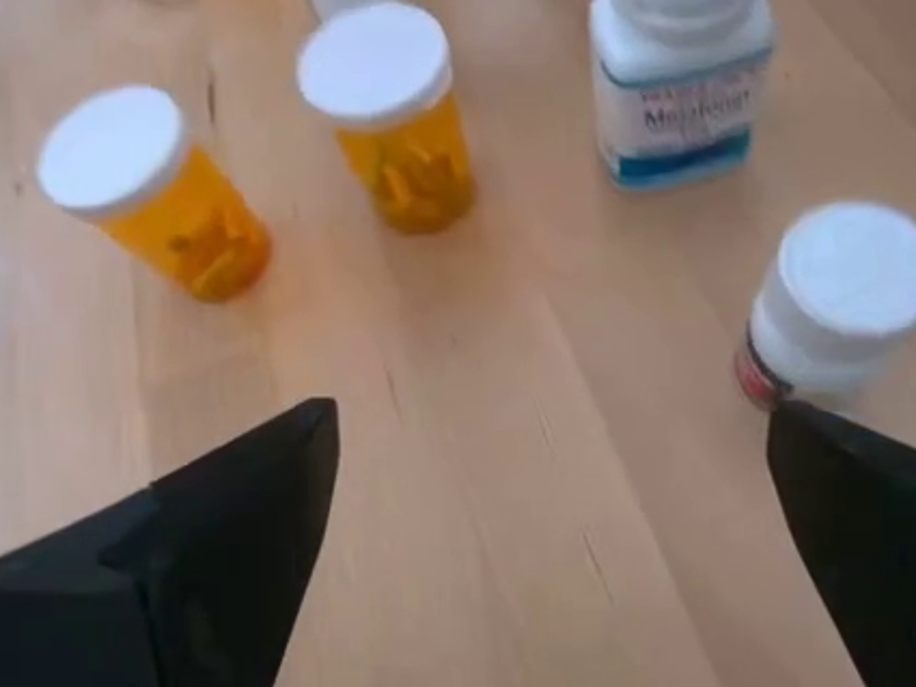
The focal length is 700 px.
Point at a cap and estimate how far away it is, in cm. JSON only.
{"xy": [854, 281], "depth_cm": 14.8}
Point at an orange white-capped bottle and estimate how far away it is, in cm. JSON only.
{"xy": [130, 177], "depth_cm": 19.6}
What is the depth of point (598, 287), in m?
0.231
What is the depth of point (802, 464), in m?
0.100
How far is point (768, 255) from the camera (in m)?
0.227
